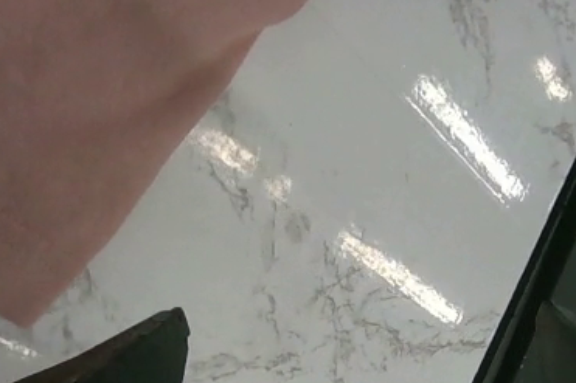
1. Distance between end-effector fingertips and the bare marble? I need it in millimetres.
Approx. 132 mm
